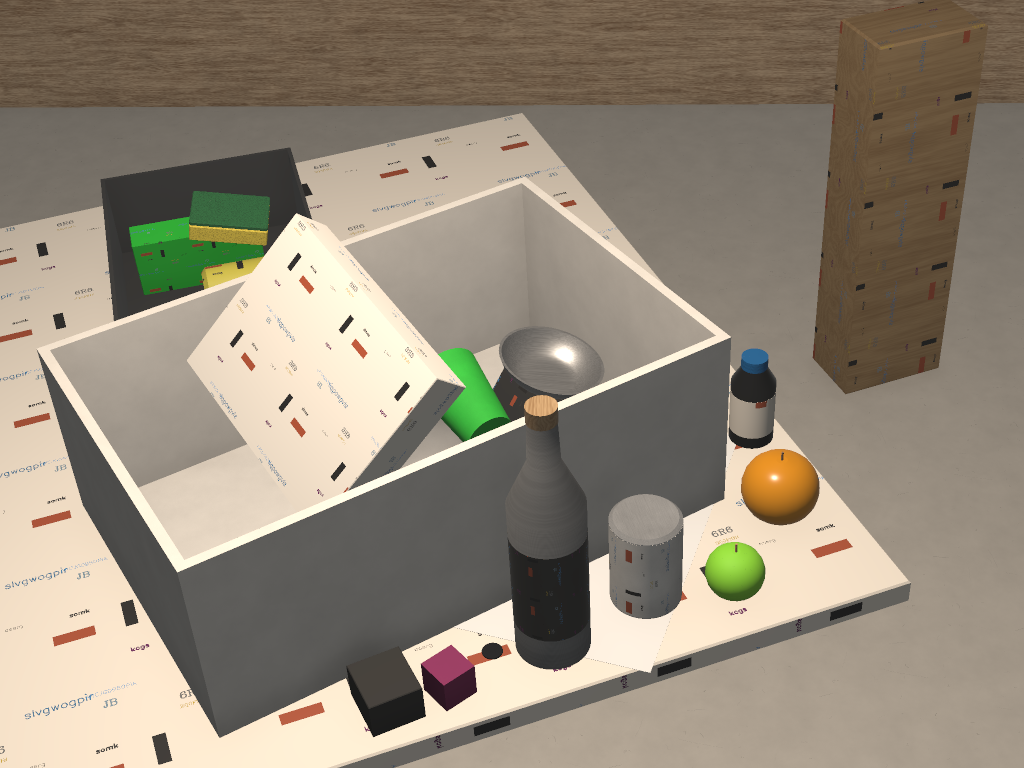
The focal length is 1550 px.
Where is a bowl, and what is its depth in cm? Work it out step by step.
Pixel: (550, 361)
Opposite edges: (499, 351), (603, 373)
Span in the image = sqrt((603 - 499)**2 + (373 - 351)**2) = 106 px
Real span ~ 11.6 cm
Depth = focal length * real span / span in the image = 1550 * 11.6 / 106 = 169.6 cm
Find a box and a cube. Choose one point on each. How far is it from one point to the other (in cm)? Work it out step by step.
Box: pixel (386, 691), depth ~ 145.6 cm
Cube: pixel (449, 677), depth ~ 147.2 cm
Offset across the image ~ 5.9 cm
Depth offset = 147.2 - 145.6 = 1.6 cm
Total distance = sqrt(offset across the image**2 + depth offset**2) = sqrt(5.9**2 + 1.6**2) = 6.1 cm
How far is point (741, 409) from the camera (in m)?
1.741
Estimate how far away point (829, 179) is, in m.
2.834
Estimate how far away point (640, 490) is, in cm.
162.1
